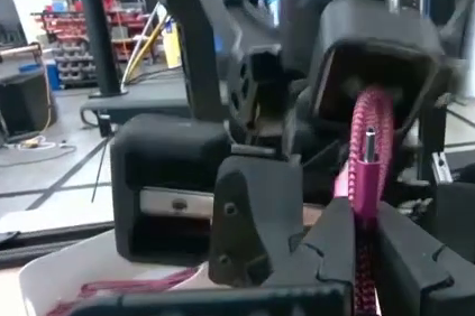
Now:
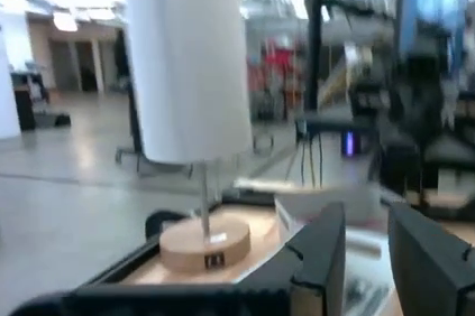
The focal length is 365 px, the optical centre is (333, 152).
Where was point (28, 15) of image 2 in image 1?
out of view
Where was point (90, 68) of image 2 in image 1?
out of view
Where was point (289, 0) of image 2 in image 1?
out of view
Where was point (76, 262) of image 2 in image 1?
out of view
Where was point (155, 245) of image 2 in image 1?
out of view
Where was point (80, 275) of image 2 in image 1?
out of view
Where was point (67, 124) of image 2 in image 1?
out of view
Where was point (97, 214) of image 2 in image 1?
out of view
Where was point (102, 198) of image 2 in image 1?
out of view
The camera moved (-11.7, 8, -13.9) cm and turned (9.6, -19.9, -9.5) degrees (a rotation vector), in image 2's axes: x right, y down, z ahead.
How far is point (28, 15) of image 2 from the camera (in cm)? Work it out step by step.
Match in image 1: out of view, so can't triangulate
Estimated depth ≈ 504.7 cm
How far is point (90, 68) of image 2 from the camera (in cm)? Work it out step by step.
Match in image 1: out of view, so can't triangulate
Estimated depth ≈ 549.5 cm
